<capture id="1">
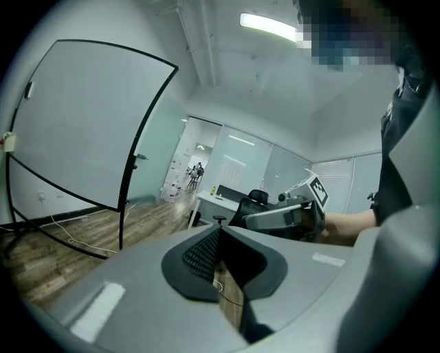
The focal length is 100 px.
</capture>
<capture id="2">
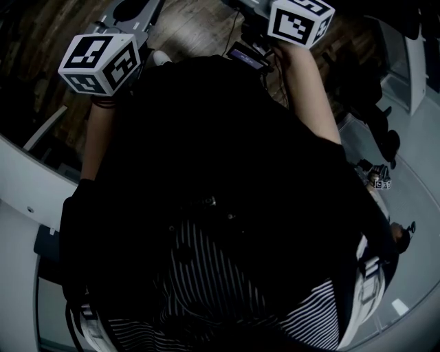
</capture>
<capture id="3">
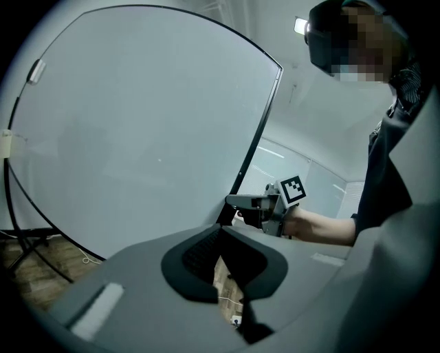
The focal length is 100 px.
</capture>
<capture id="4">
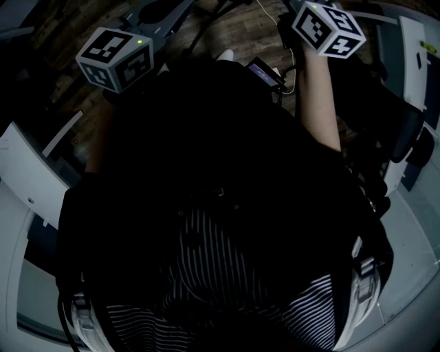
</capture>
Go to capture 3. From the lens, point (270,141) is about 6.8 feet away.
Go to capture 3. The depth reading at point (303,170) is 6.2 feet.
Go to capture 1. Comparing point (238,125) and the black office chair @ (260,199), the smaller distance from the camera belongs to the black office chair @ (260,199).
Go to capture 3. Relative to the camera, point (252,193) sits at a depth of 6.7 feet.
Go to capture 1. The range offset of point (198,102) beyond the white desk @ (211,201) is 1.8 feet.
